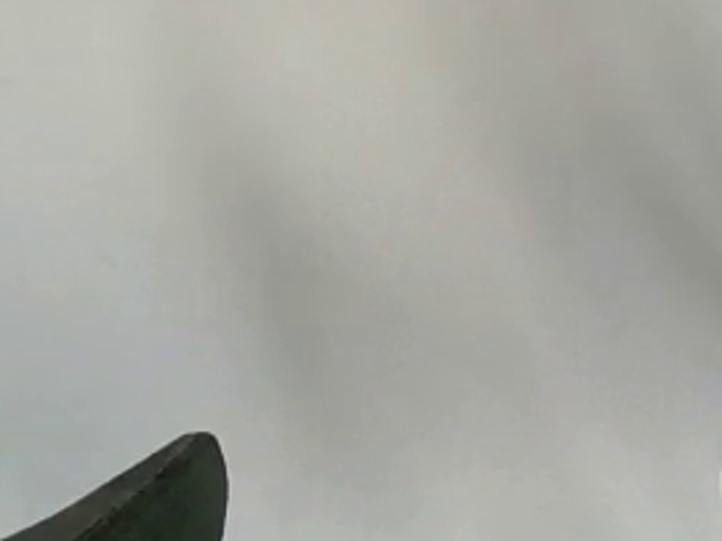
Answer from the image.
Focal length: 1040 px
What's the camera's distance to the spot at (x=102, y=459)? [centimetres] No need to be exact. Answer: Close to 42 cm.
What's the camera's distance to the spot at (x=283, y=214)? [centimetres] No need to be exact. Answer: Somewhere near 49 cm.
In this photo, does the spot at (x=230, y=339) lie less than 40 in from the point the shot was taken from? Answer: yes
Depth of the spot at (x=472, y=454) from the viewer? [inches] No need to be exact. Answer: Depth: 19 in.
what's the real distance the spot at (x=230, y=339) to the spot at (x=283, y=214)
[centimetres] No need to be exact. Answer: Straight line: 7 cm.
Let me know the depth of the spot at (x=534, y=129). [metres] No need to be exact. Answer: Roughly 0.57 m from the viewpoint.
